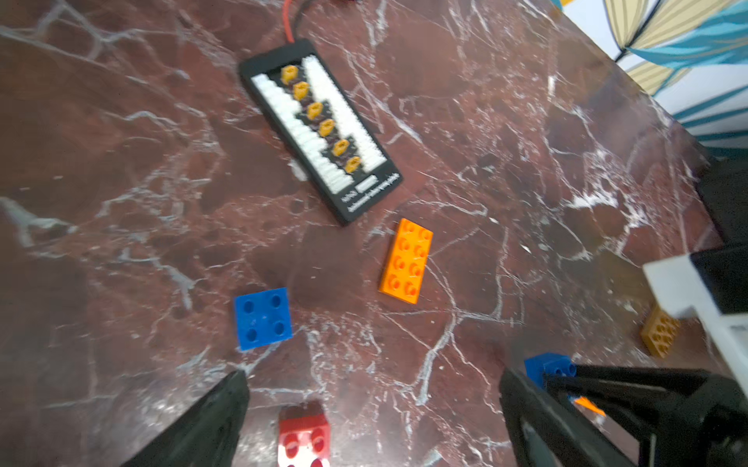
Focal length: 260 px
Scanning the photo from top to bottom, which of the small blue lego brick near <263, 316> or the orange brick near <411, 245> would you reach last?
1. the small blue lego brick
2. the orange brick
1
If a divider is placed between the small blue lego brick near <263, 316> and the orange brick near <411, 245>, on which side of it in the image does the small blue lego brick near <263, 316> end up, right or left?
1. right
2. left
2
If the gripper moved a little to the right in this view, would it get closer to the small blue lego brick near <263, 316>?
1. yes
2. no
2
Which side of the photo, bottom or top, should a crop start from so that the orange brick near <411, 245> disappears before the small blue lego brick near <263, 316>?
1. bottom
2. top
2
